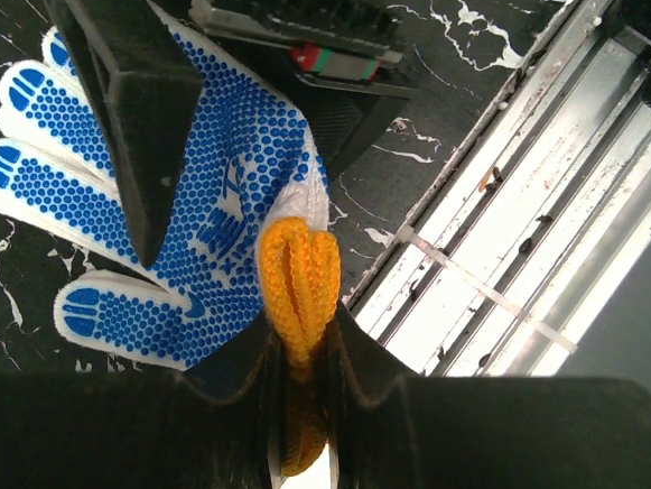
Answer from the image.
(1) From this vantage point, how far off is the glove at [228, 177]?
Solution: About 18 cm from the camera.
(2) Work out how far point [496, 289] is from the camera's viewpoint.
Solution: Roughly 21 cm from the viewpoint.
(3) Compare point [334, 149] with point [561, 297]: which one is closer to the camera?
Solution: Point [334, 149], it seems.
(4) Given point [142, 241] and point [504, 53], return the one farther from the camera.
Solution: Point [504, 53] is the farther one.
